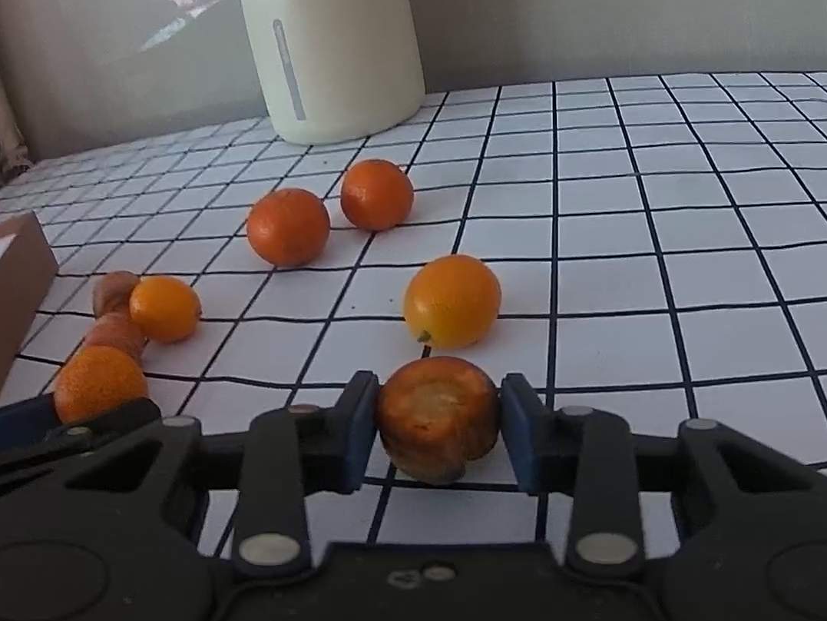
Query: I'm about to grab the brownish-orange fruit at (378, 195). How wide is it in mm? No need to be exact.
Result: 38 mm
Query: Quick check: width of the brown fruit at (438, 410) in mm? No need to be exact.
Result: 29 mm
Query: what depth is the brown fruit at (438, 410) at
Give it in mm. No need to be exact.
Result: 120 mm
